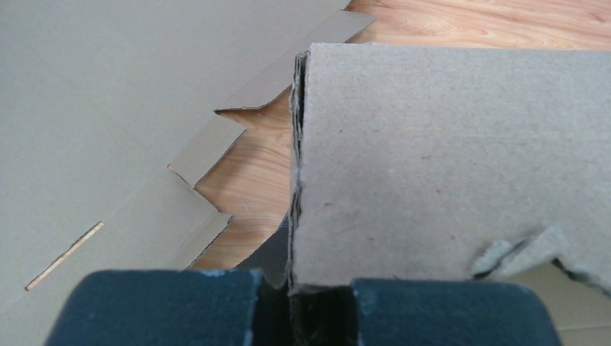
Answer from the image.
Q1. I'm trying to figure out if the flat blank at (86, 130) or point (399, 136) is closer to the camera. Which?
A1. Point (399, 136).

Q2. Estimate how far point (399, 136) lies from the flat blank at (86, 130) in the physical scene. Measure in centimetres.
A2. ~27.6 cm.

Q3. For my depth test, please say which of point (537, 255) and point (168, 228) is the farther object.
A3. Point (168, 228).

Q4. Can you tell how far point (501, 168) is from the camera in centimetres?
A4. ~6.9 cm.

Q5. What's the camera depth reading for point (52, 114) in centimetres?
A5. ~25.7 cm.

Q6. Tell me the distance between point (248, 38) and point (52, 114). Measure in centimetres.
A6. ~18.2 cm.

Q7. what is distance of point (591, 39) to the camera
Measure in centimetres.
A7. ~34.1 cm.

